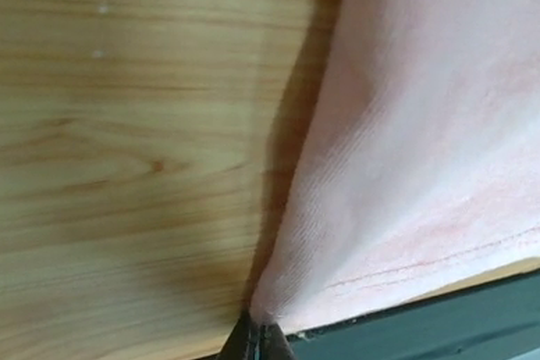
(1) Would the gripper have to move left or right to meet the pink cloth at [503, 120]? Format: JSON
Solution: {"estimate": "right"}
(2) Robot, how far forward along the gripper's axis is the pink cloth at [503, 120] from your fingertips? [centimetres] Format: JSON
Solution: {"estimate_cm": 1.0}
